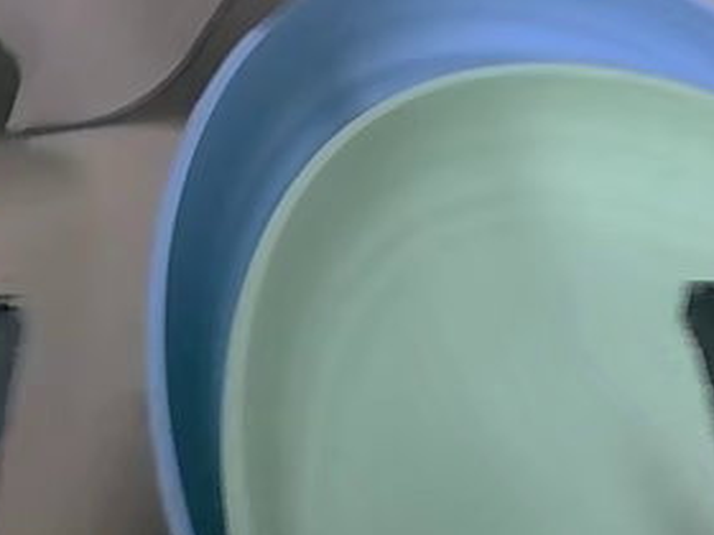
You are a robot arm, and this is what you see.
[request] What's the distance to pixel [636, 149] from the camera position?
A) 4in
B) 8in
[reply] B
[request] What's the spatial distance between pixel [172, 434] and pixel [636, 149]?
A) 3in
B) 5in
[reply] B
[request] How far from the camera would you say pixel [172, 434] is?
A) 6in
B) 3in
C) 4in
[reply] C
[request] camera to pixel [248, 510] distance pls
A) 9in
B) 5in
C) 39in
D) 19in
[reply] B
[request] Who's farther from the camera here, pixel [85, 8] or pixel [253, 332]?
A) pixel [253, 332]
B) pixel [85, 8]
[reply] B
[request] What depth would a depth sensor at the camera report for pixel [689, 77]?
A) 8in
B) 15in
[reply] A
[request] Please report the distance between the lens and pixel [322, 347].
A) 6in
B) 9in
[reply] A
